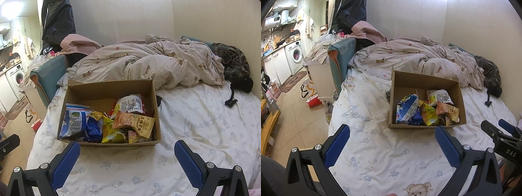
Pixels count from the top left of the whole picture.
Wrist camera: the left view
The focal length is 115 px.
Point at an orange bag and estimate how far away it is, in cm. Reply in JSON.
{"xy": [133, 123], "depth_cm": 30.3}
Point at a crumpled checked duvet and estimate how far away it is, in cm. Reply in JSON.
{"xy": [150, 62], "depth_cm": 53.4}
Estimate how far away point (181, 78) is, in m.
0.496
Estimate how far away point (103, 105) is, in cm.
41.8
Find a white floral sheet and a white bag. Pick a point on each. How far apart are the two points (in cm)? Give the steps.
White floral sheet: at (206, 119), depth ≈ 35.6 cm
White bag: at (130, 104), depth ≈ 34.0 cm
Offset across the image ≈ 29.4 cm
Depth offset = 35.6 - 34.0 = 1.6 cm
Distance = sqrt(offset across the image^2 + depth offset^2) = sqrt(29.4^2 + 1.6^2) = 29.4 cm
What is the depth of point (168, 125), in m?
0.375
